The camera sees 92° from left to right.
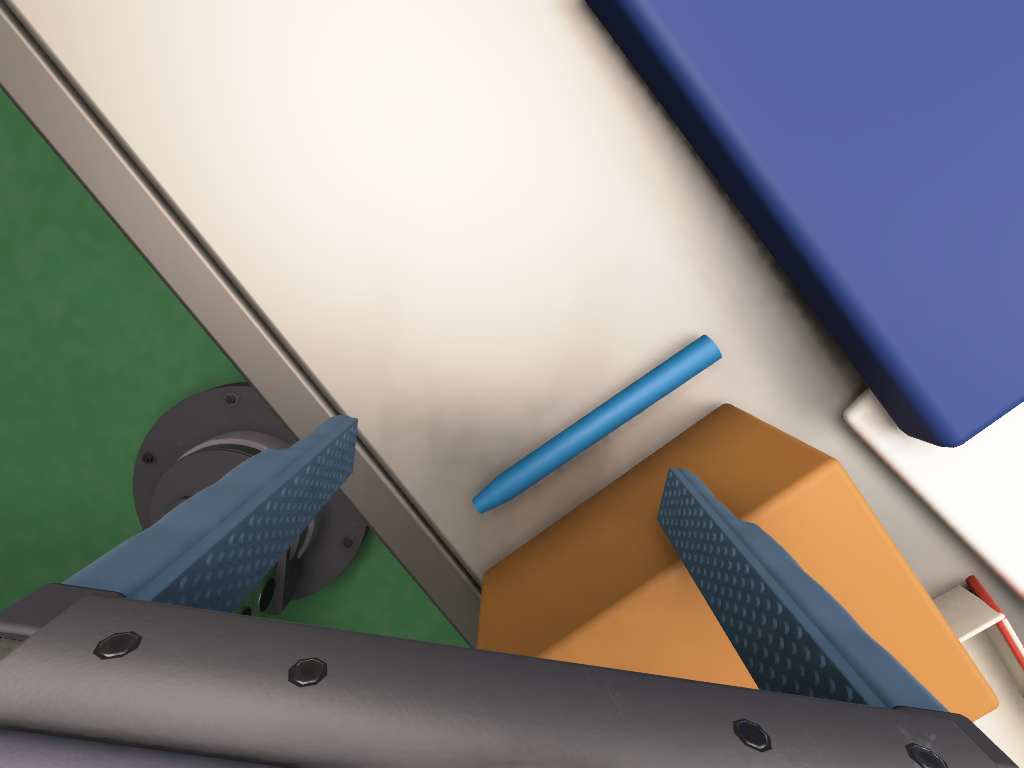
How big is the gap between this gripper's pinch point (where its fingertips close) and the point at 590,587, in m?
0.067

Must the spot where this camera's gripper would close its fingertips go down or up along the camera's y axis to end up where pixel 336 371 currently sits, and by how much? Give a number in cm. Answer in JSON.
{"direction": "up", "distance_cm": 4.3}

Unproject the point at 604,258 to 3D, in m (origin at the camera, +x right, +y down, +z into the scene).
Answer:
(0.050, -0.068, 0.268)

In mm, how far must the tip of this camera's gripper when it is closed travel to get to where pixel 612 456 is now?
104

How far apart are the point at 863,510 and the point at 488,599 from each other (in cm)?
18.2

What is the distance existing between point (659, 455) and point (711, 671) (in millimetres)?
109

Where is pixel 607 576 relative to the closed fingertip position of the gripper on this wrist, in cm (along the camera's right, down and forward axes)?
(4.3, 5.0, 1.3)

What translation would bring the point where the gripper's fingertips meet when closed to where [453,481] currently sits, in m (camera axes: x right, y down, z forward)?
(-0.034, 0.022, 0.087)

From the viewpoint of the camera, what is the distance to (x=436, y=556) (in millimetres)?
301

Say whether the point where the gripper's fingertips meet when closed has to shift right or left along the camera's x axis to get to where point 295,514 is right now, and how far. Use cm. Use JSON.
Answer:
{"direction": "left", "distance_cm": 6.4}

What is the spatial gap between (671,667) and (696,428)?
124 mm

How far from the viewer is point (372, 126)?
254mm

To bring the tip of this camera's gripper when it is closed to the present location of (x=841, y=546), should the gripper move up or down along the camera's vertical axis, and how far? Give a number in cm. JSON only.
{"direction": "down", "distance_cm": 2.8}

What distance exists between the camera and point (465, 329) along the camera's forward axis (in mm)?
275

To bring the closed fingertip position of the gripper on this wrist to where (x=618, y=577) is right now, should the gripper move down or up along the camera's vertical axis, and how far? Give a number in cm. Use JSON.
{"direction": "down", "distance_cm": 4.8}

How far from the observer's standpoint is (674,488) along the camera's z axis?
0.195 meters

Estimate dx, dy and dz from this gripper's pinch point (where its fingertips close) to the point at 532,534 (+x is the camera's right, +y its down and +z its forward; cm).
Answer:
(1.3, 5.6, 9.4)

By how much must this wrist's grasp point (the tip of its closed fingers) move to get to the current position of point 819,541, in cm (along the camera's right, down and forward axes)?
(12.1, 2.6, -1.3)

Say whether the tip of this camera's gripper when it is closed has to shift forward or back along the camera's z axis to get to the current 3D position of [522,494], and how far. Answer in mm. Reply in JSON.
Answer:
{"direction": "forward", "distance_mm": 89}

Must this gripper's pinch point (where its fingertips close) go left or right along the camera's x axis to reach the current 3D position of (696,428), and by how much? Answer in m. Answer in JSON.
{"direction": "right", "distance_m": 0.104}
